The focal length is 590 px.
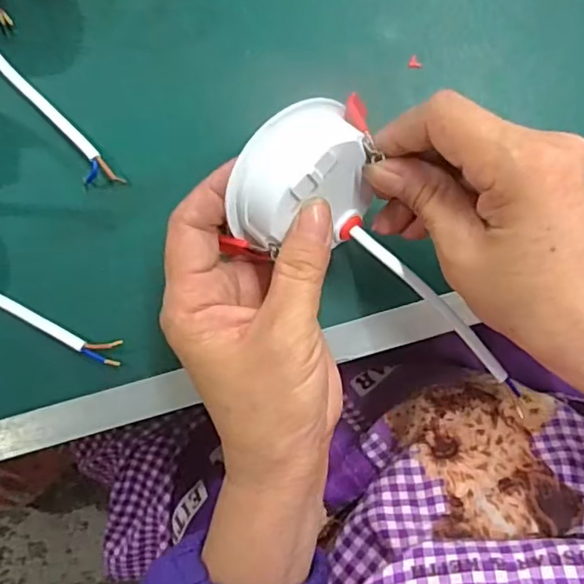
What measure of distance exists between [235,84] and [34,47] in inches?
4.09

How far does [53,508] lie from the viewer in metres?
1.13

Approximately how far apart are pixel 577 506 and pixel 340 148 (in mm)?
219

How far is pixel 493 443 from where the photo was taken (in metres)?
0.32

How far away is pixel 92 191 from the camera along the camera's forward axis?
324 millimetres

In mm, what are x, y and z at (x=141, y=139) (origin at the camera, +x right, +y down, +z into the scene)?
(-76, -82, 325)

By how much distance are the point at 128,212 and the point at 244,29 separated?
0.385ft

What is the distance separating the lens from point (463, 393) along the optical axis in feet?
1.12

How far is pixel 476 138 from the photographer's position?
194 mm

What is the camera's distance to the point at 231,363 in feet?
0.76

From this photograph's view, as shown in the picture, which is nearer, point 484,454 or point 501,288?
point 501,288

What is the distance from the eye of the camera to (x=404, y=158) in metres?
0.23

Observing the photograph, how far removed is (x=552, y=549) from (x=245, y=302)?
16.4 centimetres

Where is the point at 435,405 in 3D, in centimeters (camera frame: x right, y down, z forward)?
(8.8, 6.6, 33.8)

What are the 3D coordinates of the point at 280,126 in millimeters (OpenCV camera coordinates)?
(-2, -64, 225)

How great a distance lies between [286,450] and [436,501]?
111mm

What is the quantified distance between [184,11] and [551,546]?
0.32 meters

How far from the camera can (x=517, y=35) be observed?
1.008 ft

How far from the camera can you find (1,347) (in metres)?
0.33
